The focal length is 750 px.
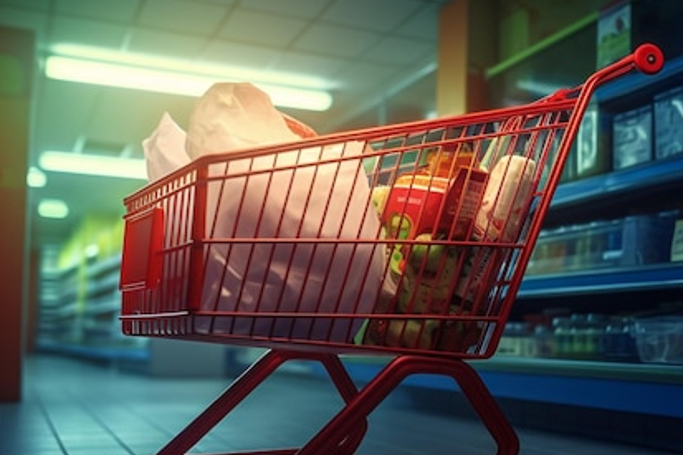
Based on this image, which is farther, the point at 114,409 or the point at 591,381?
the point at 114,409

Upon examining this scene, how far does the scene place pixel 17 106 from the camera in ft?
17.5

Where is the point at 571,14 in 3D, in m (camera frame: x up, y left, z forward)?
(1.45, -1.57, 5.09)

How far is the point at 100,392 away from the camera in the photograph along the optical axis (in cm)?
616

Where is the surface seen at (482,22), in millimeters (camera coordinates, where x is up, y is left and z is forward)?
(1456, -1003, 5346)

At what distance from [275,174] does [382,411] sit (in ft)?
11.6

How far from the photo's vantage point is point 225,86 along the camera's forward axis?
149 cm

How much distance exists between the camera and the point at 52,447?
3.06 meters

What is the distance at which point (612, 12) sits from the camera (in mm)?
3451

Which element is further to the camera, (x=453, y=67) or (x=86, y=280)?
(x=86, y=280)

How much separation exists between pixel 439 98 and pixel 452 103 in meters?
0.21

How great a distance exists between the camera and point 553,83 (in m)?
4.56

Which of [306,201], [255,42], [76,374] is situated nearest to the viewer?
[306,201]

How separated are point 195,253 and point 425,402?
3.66 metres

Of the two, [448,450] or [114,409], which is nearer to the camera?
[448,450]

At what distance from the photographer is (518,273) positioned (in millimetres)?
1345

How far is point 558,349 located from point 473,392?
7.66 ft

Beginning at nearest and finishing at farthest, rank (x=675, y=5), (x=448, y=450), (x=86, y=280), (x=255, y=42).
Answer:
(x=448, y=450) → (x=675, y=5) → (x=255, y=42) → (x=86, y=280)

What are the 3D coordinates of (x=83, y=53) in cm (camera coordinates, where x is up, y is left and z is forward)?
(147, 219, 666)

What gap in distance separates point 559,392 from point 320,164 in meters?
2.27

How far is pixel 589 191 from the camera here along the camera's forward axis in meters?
3.44

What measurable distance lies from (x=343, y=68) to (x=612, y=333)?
4.25 metres

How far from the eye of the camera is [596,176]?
3.42 m
